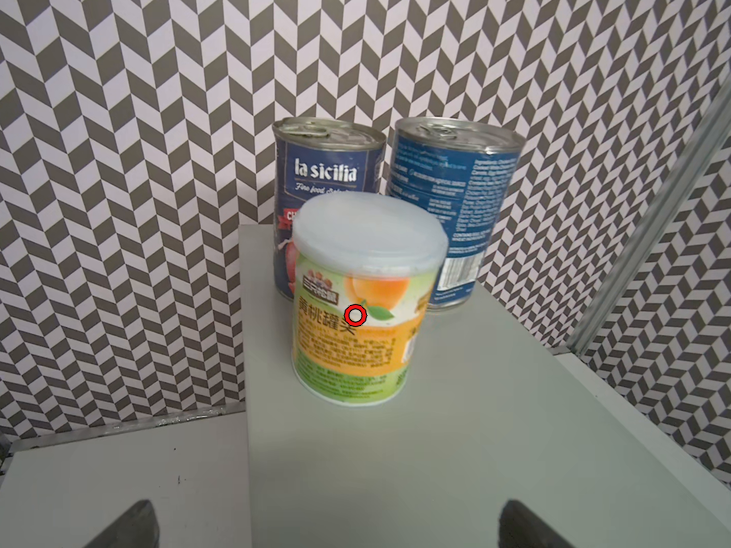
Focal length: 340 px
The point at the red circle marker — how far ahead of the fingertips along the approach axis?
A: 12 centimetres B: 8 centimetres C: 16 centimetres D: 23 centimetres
B
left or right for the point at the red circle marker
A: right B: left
A
